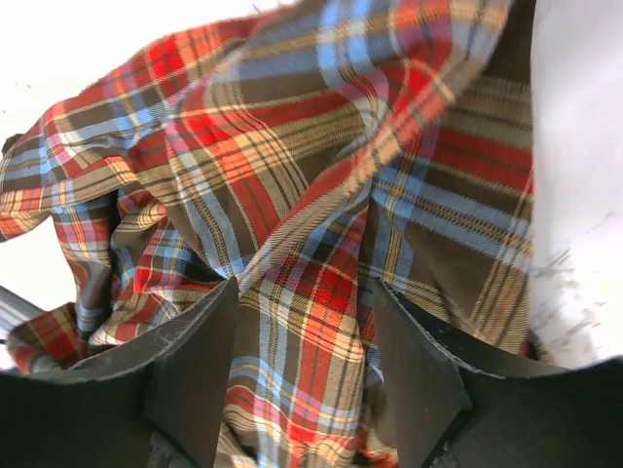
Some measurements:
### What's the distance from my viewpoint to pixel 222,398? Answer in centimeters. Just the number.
11.9

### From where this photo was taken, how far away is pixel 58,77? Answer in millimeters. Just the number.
349

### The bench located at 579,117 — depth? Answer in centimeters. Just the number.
15.2

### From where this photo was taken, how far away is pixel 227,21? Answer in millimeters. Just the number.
193

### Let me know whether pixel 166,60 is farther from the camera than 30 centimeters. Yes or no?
no

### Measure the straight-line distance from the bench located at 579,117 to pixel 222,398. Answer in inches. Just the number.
6.8

